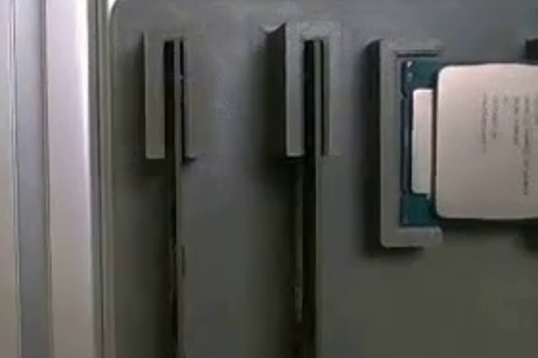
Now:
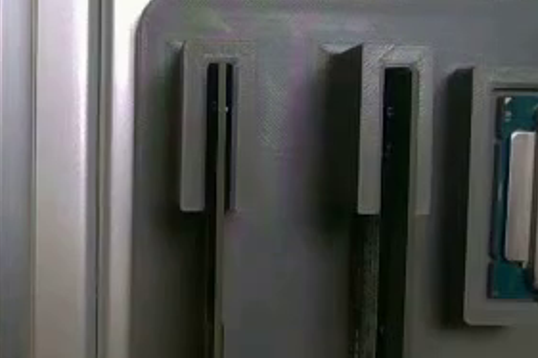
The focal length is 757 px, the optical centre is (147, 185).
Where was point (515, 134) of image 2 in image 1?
[417, 91]
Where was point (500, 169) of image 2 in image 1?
[406, 120]
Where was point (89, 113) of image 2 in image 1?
[87, 86]
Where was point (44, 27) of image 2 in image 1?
[50, 18]
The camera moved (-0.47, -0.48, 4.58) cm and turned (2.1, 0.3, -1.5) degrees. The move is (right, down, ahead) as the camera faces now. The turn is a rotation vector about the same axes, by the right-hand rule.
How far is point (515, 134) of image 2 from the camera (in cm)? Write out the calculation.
Match in image 1: (417, 91)
Lens distortion: small
With the camera's turn undone = (417, 91) rotated by (-2.1, -0.3, 1.5) degrees = (414, 126)
Disparity in x = 414 − 515 = -101 px
Pixels from centre = 414 − 147 = 267 px
Depth = (focal length × move right − pixels from centre × move ahead) / disparity = (757 × (-0.47) − 267 × 4.58) / (-101) = (-355.79 − 1222.86) / (-101) = -1578.65 / (-101) = 15.6 cm
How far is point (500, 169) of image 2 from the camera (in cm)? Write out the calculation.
Match in image 1: (406, 120)
Lens distortion: small
With the camera's turn undone = (406, 120) rotated by (-2.1, -0.3, 1.5) degrees = (402, 155)
Disparity in x = 402 − 500 = -98 px
Pixels from centre = 402 − 147 = 255 px
Depth = (focal length × move right − pixels from centre × move ahead) / disparity = (757 × (-0.47) − 255 × 4.58) / (-98) = (-355.79 − 1167.9) / (-98) = -1523.69 / (-98) = 15.5 cm
